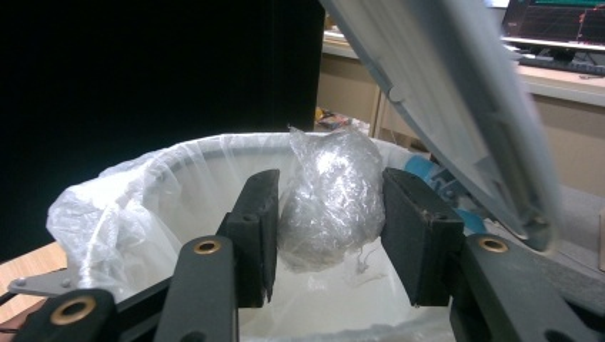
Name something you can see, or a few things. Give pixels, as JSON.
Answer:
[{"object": "clear liner", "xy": [141, 193]}, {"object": "raised lid", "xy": [443, 91]}]

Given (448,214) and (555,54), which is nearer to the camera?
(448,214)

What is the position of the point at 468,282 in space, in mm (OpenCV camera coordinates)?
(36, 24, 66)

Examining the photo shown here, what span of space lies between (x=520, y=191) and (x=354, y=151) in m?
0.05

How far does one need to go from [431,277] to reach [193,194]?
0.21 metres

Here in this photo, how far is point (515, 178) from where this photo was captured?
0.09m

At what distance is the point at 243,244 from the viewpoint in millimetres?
73

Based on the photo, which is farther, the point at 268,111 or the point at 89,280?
the point at 268,111

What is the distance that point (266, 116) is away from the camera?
1.41 metres

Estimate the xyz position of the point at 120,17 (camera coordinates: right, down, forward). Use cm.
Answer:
(-47.3, -40.0, 80.3)

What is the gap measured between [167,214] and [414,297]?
197 mm

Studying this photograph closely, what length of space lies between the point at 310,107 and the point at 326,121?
2.548 ft

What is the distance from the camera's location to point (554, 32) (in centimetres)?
139.6

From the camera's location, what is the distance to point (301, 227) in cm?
9.0

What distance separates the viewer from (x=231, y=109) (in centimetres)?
124.1

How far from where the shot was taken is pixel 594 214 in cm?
158.1

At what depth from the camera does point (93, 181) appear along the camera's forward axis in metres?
0.19

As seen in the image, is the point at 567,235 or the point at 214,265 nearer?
the point at 214,265
